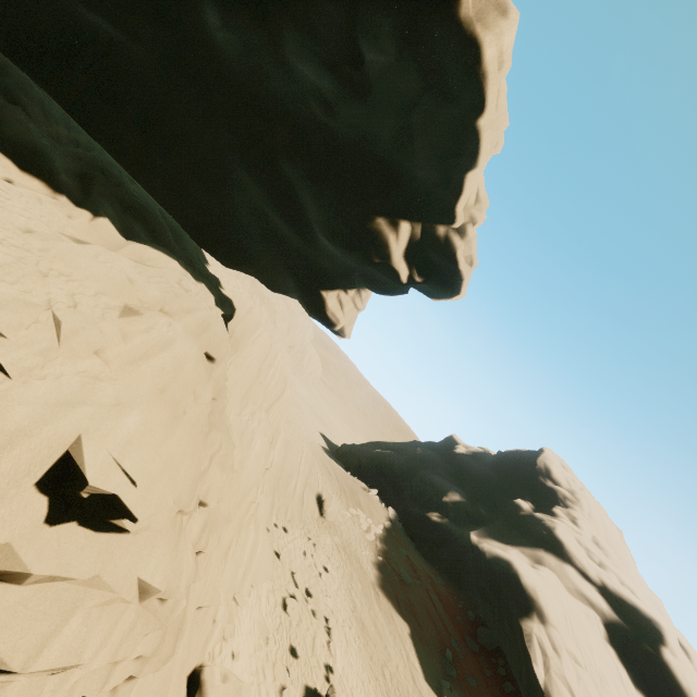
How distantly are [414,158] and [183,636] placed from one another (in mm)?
11262

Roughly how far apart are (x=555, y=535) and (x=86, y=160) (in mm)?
39797

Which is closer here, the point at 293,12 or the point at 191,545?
the point at 293,12

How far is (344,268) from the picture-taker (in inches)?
456

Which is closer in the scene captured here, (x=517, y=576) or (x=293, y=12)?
(x=293, y=12)

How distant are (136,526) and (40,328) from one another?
3047mm

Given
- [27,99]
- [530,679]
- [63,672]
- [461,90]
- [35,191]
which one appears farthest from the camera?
[530,679]

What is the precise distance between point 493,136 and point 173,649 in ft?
39.6

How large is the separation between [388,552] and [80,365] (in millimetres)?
27414

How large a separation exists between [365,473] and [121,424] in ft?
132

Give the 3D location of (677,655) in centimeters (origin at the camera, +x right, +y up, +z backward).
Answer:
(2219, -2065, -2347)

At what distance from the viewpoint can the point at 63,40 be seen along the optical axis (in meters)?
7.44

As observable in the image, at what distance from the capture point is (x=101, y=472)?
426 cm

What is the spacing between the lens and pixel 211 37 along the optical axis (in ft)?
24.7

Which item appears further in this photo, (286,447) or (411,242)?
(286,447)

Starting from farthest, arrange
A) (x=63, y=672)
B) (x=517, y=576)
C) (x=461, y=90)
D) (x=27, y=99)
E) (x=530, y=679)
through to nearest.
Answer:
(x=517, y=576) > (x=530, y=679) > (x=27, y=99) > (x=461, y=90) > (x=63, y=672)

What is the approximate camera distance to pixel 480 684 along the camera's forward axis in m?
19.6

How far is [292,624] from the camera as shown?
13.7 m

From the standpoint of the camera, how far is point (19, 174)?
7691mm

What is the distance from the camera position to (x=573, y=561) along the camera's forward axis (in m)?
29.0

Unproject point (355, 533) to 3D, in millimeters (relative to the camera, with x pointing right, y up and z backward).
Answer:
(538, -14028, -26484)

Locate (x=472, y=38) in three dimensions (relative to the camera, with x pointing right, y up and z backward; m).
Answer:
(2.02, 5.05, -5.68)

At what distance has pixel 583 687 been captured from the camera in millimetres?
18906
